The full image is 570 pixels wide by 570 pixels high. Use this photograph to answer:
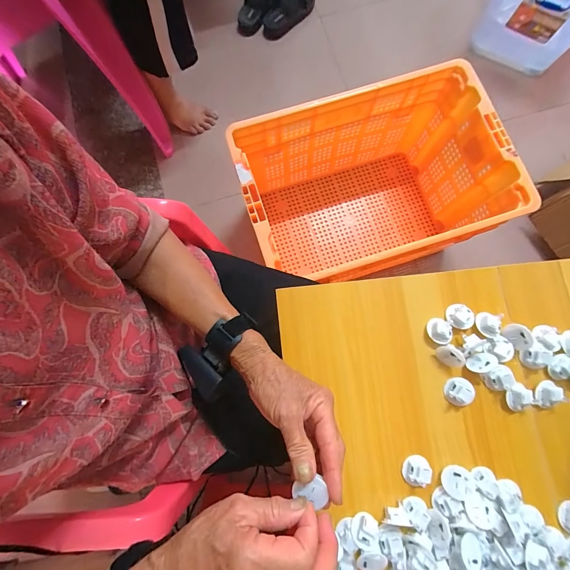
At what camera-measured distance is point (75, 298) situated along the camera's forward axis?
0.856 feet

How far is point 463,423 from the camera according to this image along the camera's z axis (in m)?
0.360

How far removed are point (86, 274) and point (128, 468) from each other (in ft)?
0.941

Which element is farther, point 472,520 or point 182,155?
point 182,155

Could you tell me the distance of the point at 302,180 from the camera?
0.967m

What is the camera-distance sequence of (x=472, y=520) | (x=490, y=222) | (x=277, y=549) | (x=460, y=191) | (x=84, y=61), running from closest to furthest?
1. (x=277, y=549)
2. (x=472, y=520)
3. (x=490, y=222)
4. (x=460, y=191)
5. (x=84, y=61)

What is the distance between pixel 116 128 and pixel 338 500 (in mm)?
1269

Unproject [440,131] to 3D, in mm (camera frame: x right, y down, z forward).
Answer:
(418, -412, 796)

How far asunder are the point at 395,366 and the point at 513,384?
13.3 cm

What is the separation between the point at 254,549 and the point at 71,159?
32.4cm

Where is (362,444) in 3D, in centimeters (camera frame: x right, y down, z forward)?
(10.0, 20.4, 37.9)

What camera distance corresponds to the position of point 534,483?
0.350 metres

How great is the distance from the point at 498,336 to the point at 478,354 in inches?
1.32

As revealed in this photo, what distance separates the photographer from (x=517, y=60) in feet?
3.248

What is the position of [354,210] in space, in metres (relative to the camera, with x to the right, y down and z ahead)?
(0.221, -0.240, 0.949)

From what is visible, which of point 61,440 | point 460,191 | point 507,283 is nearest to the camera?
point 61,440

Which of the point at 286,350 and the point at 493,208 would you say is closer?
the point at 286,350

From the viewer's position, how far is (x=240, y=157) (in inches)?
25.89

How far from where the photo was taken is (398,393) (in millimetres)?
378

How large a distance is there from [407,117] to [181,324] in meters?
0.811

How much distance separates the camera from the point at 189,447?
0.417 meters

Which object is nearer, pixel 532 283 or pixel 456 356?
pixel 456 356

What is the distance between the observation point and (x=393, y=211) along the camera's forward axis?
95.8 cm
